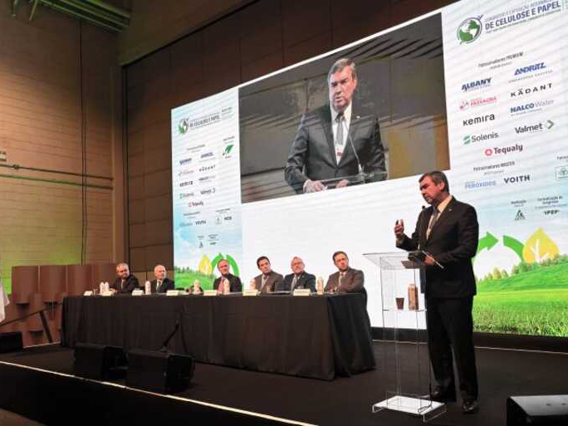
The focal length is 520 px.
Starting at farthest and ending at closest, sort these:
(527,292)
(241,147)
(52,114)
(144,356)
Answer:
(52,114), (241,147), (527,292), (144,356)

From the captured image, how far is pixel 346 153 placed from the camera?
234 inches

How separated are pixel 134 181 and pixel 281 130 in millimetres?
3463

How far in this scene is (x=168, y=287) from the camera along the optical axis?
5694mm

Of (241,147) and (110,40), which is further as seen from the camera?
(110,40)

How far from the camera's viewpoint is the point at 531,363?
3.97 metres

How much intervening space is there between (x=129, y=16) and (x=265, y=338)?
7346mm

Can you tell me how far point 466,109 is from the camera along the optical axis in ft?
16.3

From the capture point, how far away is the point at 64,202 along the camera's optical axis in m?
8.39

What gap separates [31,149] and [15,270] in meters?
1.98

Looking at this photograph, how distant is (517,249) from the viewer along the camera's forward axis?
179 inches

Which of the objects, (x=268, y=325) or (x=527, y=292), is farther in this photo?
(x=527, y=292)

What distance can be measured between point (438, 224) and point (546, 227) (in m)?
2.11

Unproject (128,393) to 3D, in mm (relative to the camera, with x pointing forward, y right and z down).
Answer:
(3347, -1008, 1166)

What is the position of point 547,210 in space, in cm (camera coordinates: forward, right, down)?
(439, 220, -2)

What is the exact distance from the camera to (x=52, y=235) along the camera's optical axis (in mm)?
8160

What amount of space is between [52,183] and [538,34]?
704 centimetres

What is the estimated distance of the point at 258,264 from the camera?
5.86m

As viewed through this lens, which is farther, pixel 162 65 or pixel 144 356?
pixel 162 65

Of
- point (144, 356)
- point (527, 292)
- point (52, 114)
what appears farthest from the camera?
point (52, 114)

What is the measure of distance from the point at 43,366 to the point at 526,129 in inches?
182

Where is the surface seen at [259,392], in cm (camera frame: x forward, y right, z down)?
(317, -15, 109)

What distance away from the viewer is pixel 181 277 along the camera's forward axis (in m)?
7.80
